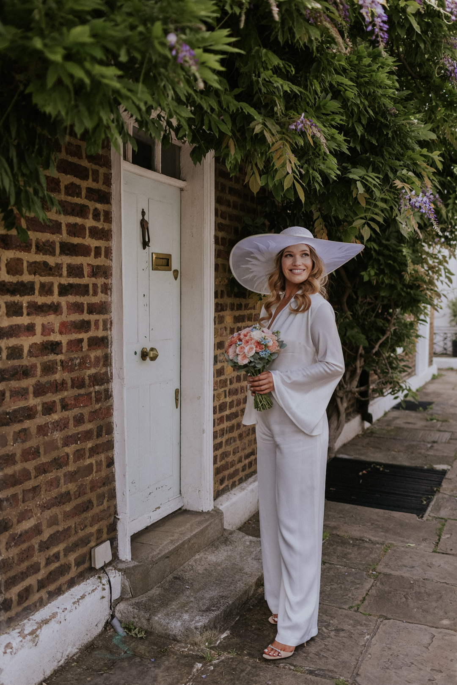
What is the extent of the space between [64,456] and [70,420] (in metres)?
0.18

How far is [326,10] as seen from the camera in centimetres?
244

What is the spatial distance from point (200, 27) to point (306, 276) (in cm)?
155

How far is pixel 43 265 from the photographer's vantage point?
2695mm

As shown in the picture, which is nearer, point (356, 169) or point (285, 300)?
point (285, 300)

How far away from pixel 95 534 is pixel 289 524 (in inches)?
41.7

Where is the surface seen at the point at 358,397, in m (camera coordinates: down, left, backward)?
(0.66, -1.56, -6.88)

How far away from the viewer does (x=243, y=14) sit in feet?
6.89

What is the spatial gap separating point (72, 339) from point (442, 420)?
7.30 meters

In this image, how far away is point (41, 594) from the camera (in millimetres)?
2750

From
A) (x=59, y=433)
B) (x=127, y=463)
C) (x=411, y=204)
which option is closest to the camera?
(x=59, y=433)

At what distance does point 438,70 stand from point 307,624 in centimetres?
414

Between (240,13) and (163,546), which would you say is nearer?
(240,13)

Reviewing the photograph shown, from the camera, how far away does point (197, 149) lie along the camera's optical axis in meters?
3.13

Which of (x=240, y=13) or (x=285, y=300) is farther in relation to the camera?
(x=285, y=300)

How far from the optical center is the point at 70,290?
2.88 metres

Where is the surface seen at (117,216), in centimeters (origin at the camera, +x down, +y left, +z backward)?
(-69, 61, -316)

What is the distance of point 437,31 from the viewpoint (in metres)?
3.96

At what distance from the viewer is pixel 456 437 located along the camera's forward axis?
7781 mm

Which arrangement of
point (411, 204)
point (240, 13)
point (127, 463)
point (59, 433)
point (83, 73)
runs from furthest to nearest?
point (411, 204)
point (127, 463)
point (59, 433)
point (240, 13)
point (83, 73)

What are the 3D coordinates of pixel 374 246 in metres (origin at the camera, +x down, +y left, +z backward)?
(-0.85, -1.29, -5.07)

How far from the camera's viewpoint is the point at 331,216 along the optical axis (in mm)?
4188

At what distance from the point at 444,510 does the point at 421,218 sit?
262cm
